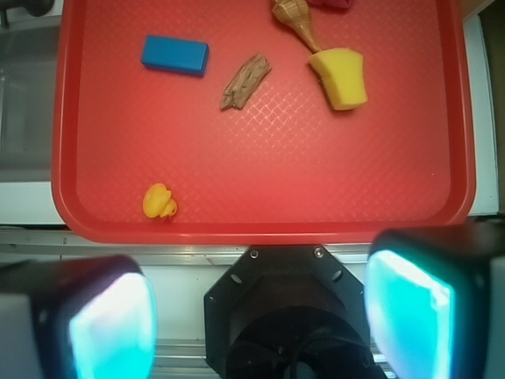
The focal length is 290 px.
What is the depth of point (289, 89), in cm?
29.0
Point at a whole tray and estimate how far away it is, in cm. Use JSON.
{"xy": [260, 228], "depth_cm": 27.6}
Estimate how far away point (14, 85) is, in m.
0.290
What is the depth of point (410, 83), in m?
0.295
